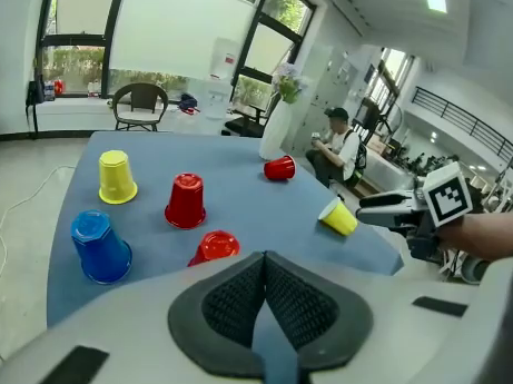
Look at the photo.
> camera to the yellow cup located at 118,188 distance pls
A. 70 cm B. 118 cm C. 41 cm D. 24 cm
D.
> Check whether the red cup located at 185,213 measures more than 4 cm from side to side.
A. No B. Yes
B.
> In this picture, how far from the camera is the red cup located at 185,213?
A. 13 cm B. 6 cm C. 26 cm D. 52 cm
C.
